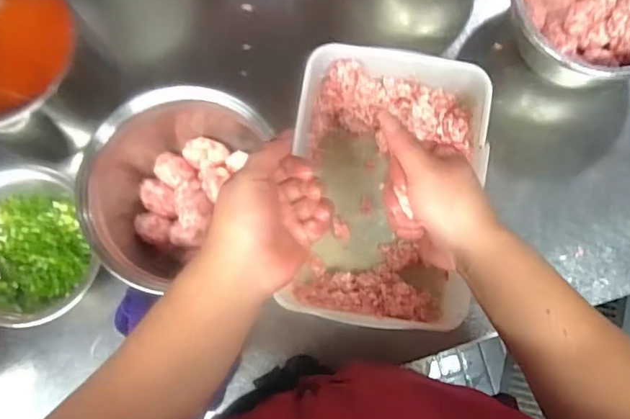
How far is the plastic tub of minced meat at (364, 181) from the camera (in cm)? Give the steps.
Edges: (405, 50), (375, 329)
Actual span ≈ 32.2 cm
Apparent span = √((405 - 375)² + (329 - 50)²) = 281 px
Focal length ≈ 520 px
Distance from the camera = focal length · actual span / apparent span = 520 · 32.2 / 281 = 59.6 cm
